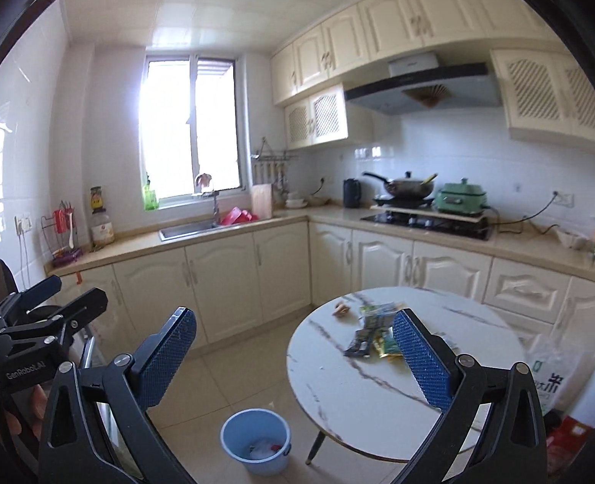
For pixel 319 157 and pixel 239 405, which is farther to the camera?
pixel 319 157

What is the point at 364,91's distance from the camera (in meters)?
1.141

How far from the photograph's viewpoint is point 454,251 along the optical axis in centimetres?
89.1

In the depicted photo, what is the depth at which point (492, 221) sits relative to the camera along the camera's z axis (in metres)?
1.092

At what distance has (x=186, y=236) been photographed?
4.136ft

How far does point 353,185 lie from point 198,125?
1.452 m

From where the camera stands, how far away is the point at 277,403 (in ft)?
3.386

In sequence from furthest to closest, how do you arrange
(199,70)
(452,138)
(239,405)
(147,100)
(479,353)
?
(199,70) > (147,100) > (452,138) > (239,405) > (479,353)

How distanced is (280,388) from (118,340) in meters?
1.008

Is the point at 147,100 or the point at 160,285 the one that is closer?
the point at 160,285

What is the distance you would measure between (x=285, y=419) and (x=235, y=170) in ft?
6.536

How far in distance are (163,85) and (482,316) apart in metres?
2.537

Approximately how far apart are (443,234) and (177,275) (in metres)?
1.415

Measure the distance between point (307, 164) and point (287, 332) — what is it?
1.615 metres

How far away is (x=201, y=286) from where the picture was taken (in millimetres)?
1317

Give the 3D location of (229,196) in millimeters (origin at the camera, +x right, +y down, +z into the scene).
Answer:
(-556, -372, 1865)

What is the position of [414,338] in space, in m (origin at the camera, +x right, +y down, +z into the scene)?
(0.051, 0.042, 0.087)

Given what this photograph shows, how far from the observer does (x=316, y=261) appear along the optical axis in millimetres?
1744

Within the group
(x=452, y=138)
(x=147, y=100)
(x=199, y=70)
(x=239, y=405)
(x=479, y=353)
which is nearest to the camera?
(x=479, y=353)

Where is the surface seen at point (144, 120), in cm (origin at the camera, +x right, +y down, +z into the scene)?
(-127.3, -102.1, 147.5)

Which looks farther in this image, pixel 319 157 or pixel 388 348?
pixel 319 157

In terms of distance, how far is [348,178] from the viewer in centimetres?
188.1

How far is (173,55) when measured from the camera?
4.643ft
